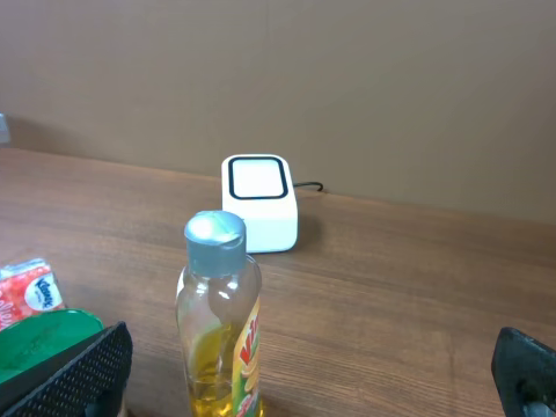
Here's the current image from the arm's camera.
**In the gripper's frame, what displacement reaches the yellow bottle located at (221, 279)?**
Left: 48 millimetres, down: 45 millimetres, forward: 91 millimetres.

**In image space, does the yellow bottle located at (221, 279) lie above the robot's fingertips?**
Yes.

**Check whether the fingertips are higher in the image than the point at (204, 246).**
No.

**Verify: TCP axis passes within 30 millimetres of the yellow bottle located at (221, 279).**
No.

